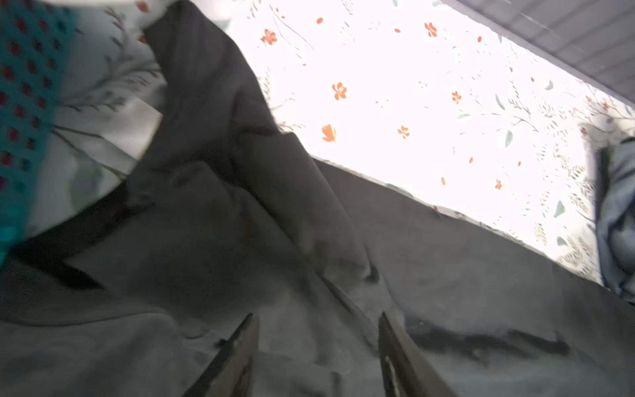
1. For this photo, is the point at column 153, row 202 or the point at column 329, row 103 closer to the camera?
The point at column 153, row 202
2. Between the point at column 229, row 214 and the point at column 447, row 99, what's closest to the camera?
The point at column 229, row 214
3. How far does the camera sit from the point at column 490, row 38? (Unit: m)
About 0.284 metres
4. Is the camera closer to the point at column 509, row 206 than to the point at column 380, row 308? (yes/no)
No
